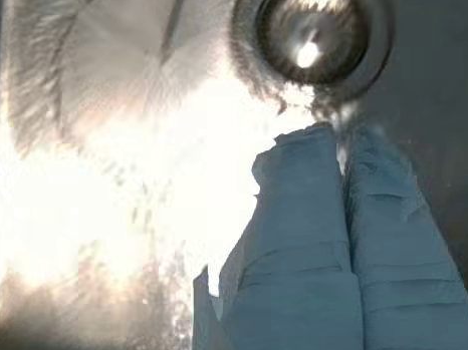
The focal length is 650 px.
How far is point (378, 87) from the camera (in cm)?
48.1
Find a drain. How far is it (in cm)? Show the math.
Pixel: (313, 31)
Opposite edges: (236, 8), (389, 46)
Apparent size = √((389 − 236)² + (46 − 8)²) = 158 px
Real size ≈ 11.8 cm
Depth = focal length × real size ÷ apparent size = 650 × 11.8 ÷ 158 = 48.5 cm
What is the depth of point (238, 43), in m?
0.486
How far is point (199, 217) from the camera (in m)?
0.499
